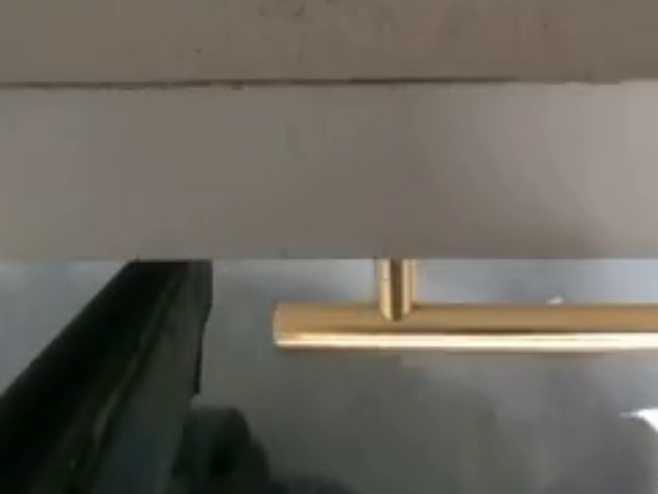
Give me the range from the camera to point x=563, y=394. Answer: Maybe 68.1 centimeters.
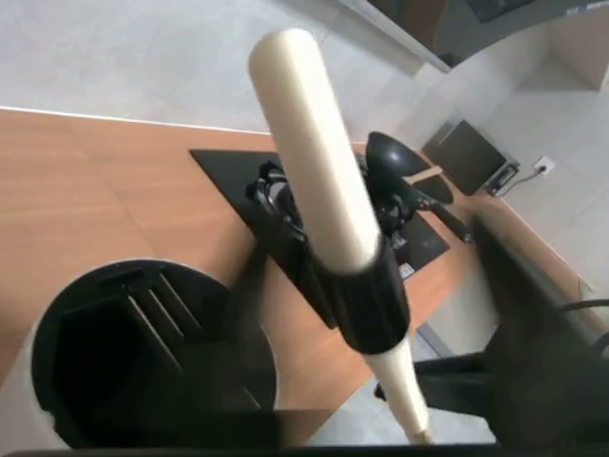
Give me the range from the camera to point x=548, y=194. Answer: Maybe 182.0 centimeters.
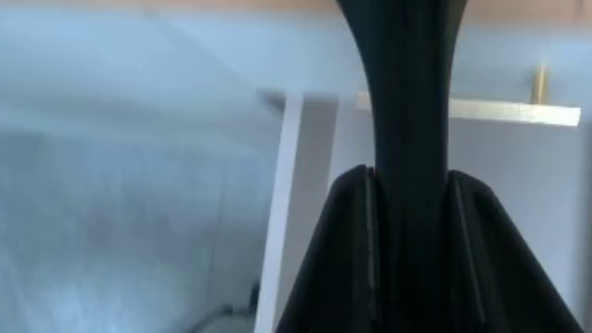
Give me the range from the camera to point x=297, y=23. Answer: Maybe 30.4 centimeters.
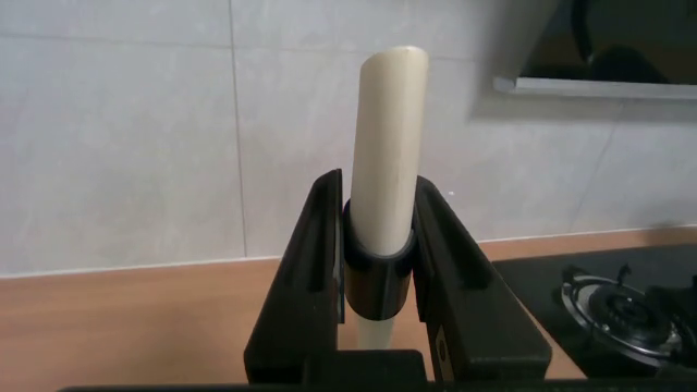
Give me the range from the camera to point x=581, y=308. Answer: Maybe 69.4 centimeters.
